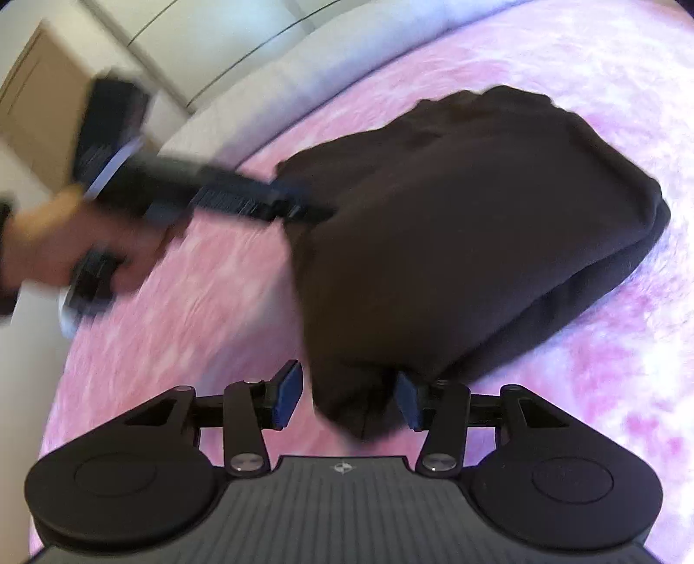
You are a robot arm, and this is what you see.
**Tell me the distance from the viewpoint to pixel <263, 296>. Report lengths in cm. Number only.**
34.2

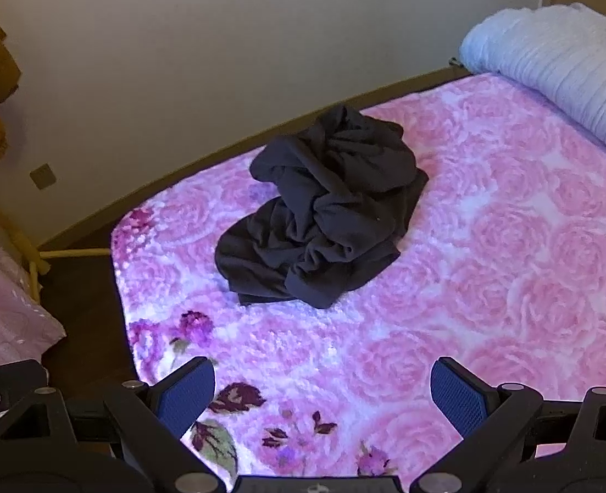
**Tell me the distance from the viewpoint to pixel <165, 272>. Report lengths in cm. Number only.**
57.1

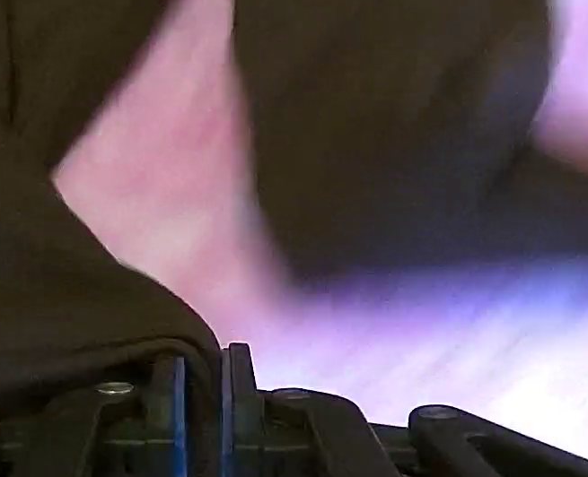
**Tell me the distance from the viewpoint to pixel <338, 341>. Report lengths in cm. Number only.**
21.4

